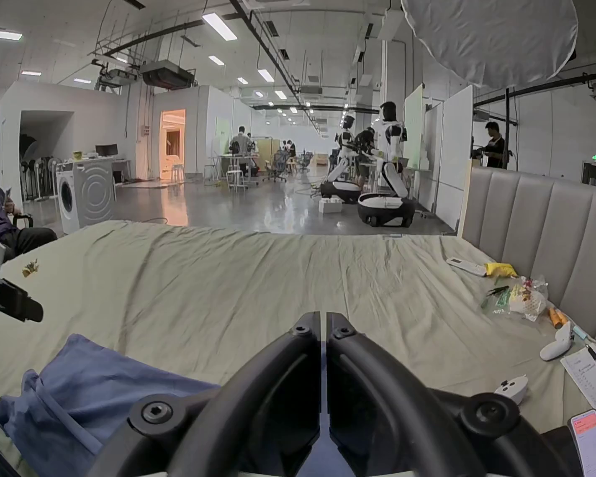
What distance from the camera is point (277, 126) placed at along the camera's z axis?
260.99 inches

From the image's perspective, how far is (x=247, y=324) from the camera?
18.76 inches

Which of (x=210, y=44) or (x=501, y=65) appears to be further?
(x=210, y=44)

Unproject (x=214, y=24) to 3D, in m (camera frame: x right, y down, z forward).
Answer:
(-1.707, -3.860, 3.035)

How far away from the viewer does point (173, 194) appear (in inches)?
185.63

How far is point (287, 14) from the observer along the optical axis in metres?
4.36

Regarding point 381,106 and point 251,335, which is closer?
point 251,335

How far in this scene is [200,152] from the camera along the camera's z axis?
625.7cm

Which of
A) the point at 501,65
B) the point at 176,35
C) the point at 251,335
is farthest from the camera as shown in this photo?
the point at 176,35

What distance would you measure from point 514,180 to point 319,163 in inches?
247.31

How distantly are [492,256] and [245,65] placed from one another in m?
8.07

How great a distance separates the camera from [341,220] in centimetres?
304.3

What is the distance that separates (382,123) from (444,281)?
8.258 ft

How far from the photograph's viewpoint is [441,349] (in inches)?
14.77

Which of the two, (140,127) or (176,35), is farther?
(140,127)

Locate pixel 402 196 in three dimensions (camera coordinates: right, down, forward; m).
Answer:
(1.305, -0.513, 2.735)

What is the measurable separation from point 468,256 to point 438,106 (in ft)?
10.49

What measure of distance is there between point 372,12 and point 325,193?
4.56 meters

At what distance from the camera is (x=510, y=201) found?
23.24 inches

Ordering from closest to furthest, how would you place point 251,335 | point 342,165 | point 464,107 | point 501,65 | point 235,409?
point 235,409 → point 251,335 → point 501,65 → point 464,107 → point 342,165

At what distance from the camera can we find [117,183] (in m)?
5.71

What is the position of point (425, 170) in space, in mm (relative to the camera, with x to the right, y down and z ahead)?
(1961, -1030, 3205)

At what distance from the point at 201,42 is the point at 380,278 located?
797.3cm
